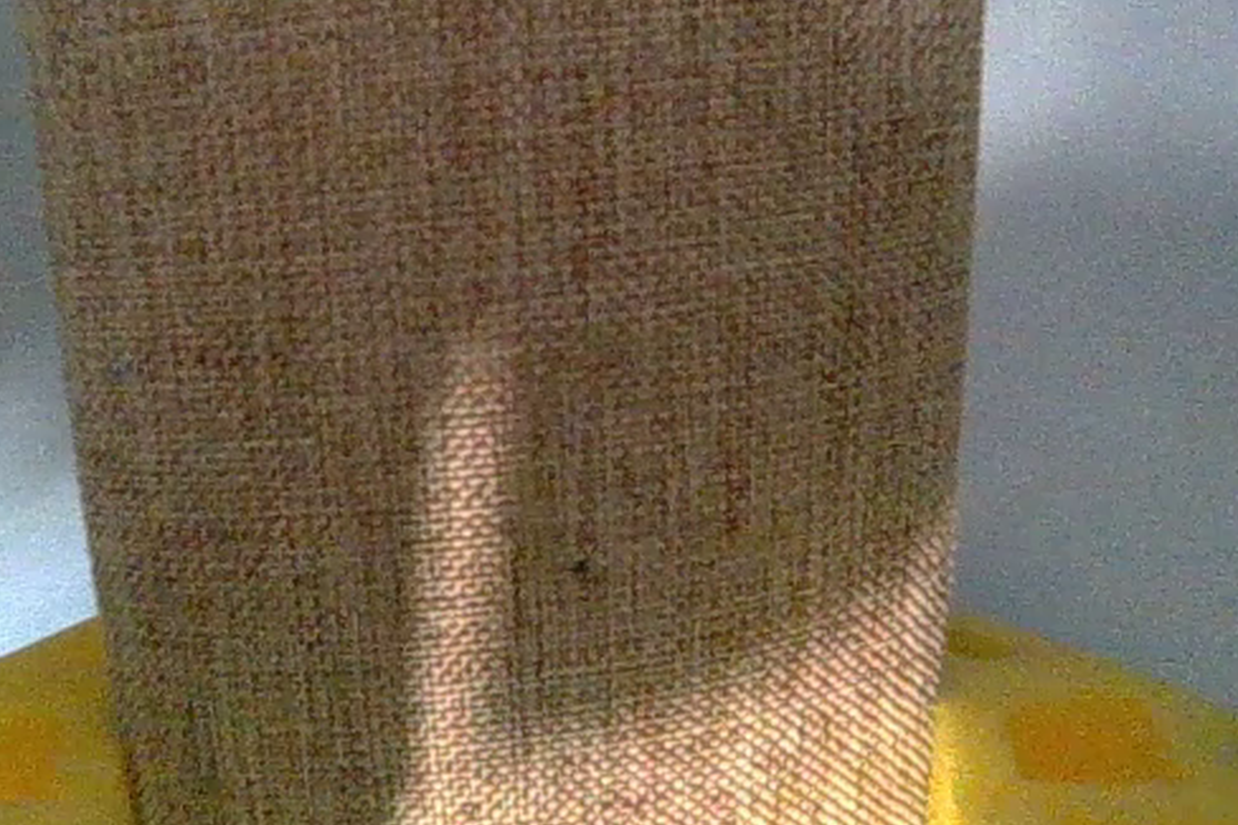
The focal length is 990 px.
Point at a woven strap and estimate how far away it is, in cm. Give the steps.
Position in the image: (503, 242)
Endpoints: (57, 291), (965, 291)
Size in pixels = 965 − 57 = 908 px
True size ≈ 6.4 cm
Depth = focal length × true size / size in pixels = 990 × 6.4 / 908 = 7.0 cm
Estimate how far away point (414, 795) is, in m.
0.073
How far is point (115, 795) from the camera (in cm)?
7.1
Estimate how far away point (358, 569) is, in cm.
7.1
